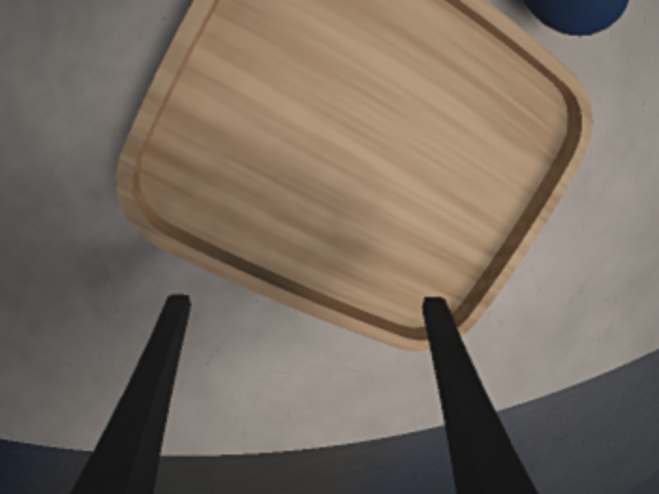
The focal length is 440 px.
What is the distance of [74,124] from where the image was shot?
0.12 metres

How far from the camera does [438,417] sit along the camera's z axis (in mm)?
205

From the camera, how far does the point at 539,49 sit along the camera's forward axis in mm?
121

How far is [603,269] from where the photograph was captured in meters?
0.18

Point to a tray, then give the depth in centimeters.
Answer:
[350,128], 13.4 centimeters

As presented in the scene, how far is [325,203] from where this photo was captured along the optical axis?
0.472 ft

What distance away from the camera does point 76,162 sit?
0.422 feet

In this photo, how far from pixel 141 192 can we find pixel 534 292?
16.3cm

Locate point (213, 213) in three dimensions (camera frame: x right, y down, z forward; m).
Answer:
(-0.038, -0.011, 0.140)

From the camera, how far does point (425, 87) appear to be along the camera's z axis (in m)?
0.13

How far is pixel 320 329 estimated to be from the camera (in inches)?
6.68

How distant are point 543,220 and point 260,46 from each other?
0.12 meters

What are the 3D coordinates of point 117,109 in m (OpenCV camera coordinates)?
(-0.069, -0.042, 0.123)
